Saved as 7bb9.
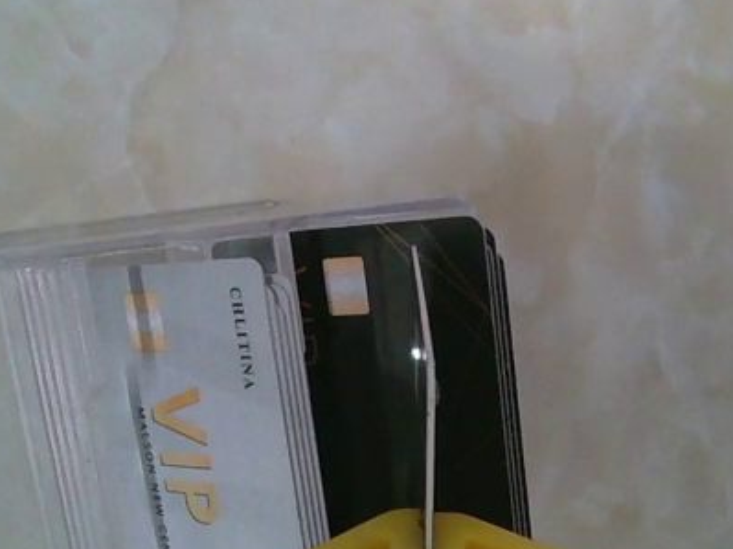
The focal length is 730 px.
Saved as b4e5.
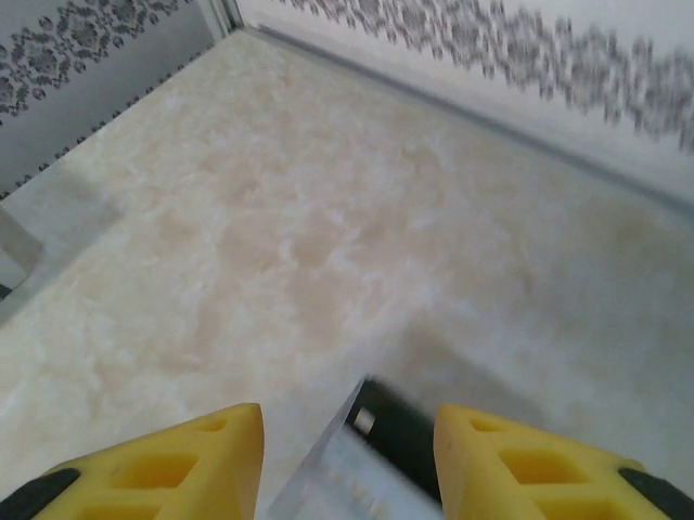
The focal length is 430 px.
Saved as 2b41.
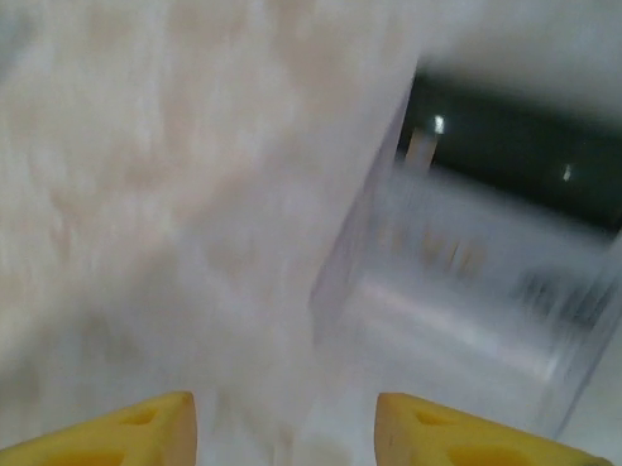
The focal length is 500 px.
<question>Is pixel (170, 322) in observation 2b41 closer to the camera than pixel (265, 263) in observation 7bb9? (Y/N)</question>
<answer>N</answer>
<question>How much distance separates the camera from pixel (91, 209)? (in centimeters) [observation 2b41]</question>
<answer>31.5</answer>
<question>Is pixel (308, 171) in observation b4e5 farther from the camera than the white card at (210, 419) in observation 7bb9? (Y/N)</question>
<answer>Y</answer>
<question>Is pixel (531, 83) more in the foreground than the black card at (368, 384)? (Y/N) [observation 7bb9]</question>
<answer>N</answer>
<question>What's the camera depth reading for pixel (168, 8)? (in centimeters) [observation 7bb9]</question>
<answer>17.0</answer>
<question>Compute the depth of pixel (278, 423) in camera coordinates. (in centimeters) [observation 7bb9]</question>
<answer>12.6</answer>
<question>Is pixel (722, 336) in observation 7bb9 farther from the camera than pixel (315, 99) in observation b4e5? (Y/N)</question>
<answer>N</answer>
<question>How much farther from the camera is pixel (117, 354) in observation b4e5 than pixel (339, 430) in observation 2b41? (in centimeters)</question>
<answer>13.0</answer>
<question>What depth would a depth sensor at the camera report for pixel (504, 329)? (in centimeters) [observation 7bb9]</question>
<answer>12.8</answer>
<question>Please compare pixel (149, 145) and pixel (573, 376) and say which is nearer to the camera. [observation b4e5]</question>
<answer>pixel (573, 376)</answer>
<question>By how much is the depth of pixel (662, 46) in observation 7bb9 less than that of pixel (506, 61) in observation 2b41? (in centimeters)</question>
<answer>5.2</answer>
